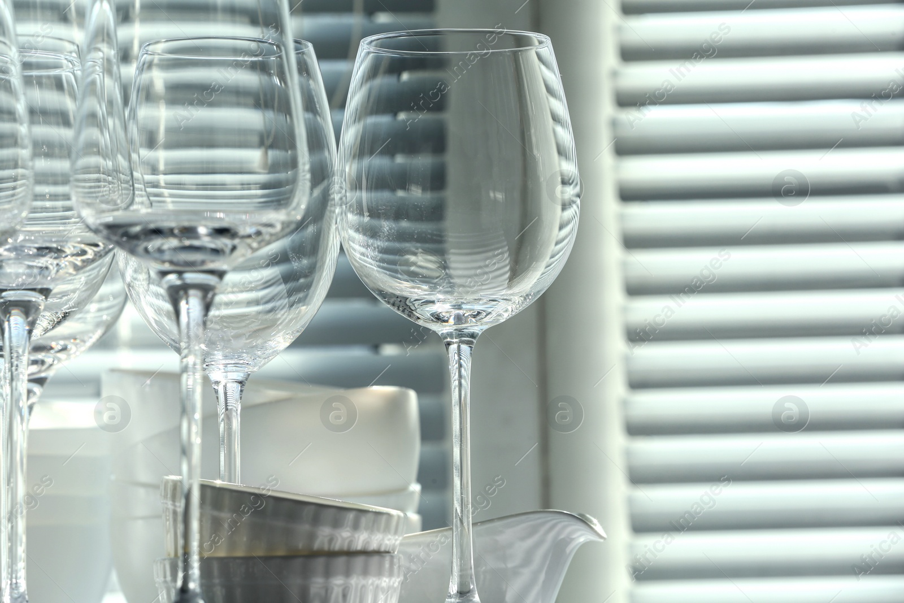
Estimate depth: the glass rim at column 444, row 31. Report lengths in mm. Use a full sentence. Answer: In this image, the depth of the glass rim at column 444, row 31 is roughly 507 millimetres.
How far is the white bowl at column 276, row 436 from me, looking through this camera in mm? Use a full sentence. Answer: In this image, the depth of the white bowl at column 276, row 436 is roughly 619 millimetres.
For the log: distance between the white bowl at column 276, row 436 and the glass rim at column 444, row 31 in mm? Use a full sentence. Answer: Taking depth into account, the white bowl at column 276, row 436 and the glass rim at column 444, row 31 are 209 millimetres apart.
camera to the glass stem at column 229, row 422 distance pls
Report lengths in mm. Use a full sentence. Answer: From where the picture was taken, the glass stem at column 229, row 422 is about 543 millimetres away.
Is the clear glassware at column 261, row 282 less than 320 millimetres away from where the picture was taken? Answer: No
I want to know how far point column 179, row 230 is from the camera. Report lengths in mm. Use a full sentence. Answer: Looking through the camera, point column 179, row 230 is about 417 millimetres away.
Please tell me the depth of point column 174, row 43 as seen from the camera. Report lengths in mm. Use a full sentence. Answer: From where the picture was taken, point column 174, row 43 is about 425 millimetres away.
